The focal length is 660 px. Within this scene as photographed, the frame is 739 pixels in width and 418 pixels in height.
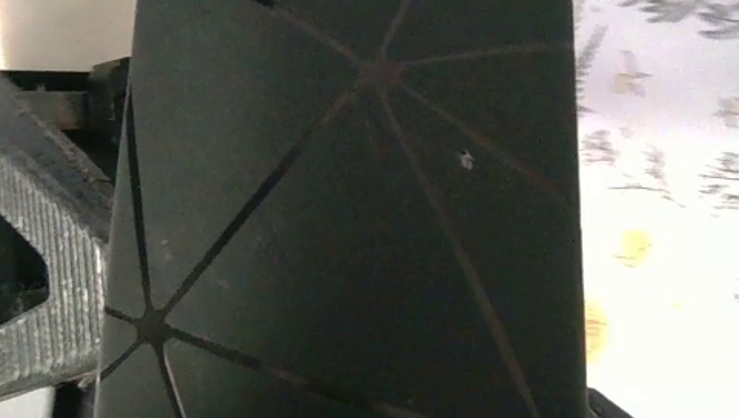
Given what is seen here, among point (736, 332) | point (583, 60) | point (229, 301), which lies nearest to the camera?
point (229, 301)

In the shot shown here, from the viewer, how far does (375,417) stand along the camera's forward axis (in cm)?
6.9

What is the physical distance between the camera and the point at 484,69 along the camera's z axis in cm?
7.5

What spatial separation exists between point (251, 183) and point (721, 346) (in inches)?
7.34

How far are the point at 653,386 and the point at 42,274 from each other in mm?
193

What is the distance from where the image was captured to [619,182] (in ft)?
0.832

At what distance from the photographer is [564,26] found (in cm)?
7.6

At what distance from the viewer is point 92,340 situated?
9.2 centimetres

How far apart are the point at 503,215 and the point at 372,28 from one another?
0.026 metres

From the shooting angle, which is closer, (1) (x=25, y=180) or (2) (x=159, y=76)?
(2) (x=159, y=76)

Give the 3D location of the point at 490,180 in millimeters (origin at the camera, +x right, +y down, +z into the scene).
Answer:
(13, -3, 73)

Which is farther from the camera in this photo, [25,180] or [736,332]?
[736,332]

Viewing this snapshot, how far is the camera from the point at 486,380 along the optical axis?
0.231ft

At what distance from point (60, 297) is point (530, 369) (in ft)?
0.219

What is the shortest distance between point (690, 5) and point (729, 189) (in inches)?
2.87

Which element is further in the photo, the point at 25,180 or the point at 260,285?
the point at 25,180

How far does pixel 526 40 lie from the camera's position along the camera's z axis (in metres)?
0.076

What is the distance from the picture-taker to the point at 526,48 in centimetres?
7.6

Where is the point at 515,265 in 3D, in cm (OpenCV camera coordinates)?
(1.6, 0.6, 7.2)

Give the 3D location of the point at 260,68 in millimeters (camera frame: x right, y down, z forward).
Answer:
(-13, -16, 75)

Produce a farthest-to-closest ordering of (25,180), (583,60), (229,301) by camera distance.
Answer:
(583,60)
(25,180)
(229,301)

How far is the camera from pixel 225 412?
6.9 centimetres
